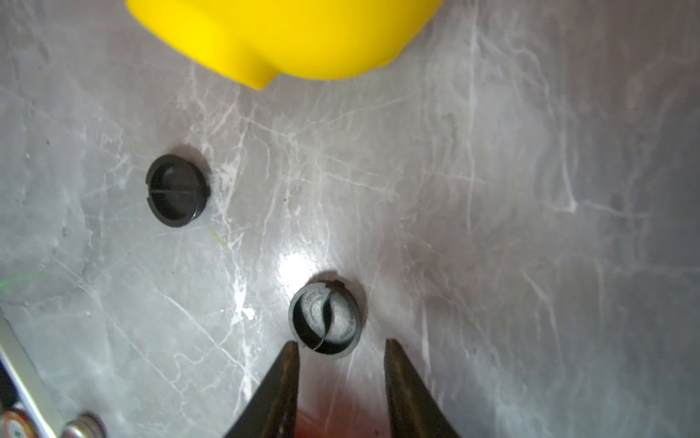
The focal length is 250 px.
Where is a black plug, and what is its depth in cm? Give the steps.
Location: (325, 324)
Edges: (325, 280), (325, 355)
Apparent size = 355 - 280 = 75 px
True size: about 3.7 cm
Distance = focal length * true size / apparent size = 250 * 3.7 / 75 = 12.3 cm
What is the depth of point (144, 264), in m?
0.149
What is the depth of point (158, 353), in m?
0.155
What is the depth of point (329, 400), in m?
0.129
